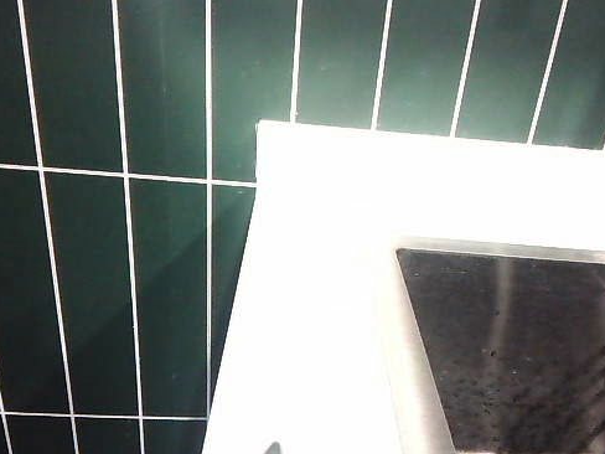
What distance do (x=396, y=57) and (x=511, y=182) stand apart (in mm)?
167

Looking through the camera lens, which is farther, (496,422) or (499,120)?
(499,120)

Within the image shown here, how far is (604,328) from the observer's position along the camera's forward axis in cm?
45.2

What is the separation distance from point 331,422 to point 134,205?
377mm

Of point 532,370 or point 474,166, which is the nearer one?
point 532,370

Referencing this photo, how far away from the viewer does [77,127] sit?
1.804 ft

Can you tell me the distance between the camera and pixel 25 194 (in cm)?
57.4

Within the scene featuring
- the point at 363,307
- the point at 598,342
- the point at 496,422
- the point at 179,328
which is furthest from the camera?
the point at 179,328

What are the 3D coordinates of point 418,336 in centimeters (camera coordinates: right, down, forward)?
(6.7, 6.4, 32.0)

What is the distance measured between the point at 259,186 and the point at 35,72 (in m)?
0.224

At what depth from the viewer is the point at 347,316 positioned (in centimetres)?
34.2

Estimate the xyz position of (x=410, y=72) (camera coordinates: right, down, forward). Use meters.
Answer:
(0.100, -0.143, 0.517)

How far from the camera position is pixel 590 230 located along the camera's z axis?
0.501m

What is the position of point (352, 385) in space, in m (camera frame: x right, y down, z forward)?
(0.026, 0.081, 0.284)

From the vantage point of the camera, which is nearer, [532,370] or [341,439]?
[341,439]

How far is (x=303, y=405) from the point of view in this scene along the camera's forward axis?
0.882ft

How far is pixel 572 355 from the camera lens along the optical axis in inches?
18.22

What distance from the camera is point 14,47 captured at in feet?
1.714

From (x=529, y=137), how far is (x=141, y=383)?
50.4cm

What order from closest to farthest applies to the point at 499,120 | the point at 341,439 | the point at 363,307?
the point at 341,439
the point at 363,307
the point at 499,120

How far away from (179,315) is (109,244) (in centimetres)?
10.5

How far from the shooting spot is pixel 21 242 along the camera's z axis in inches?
23.42

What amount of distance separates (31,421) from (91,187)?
0.316 m
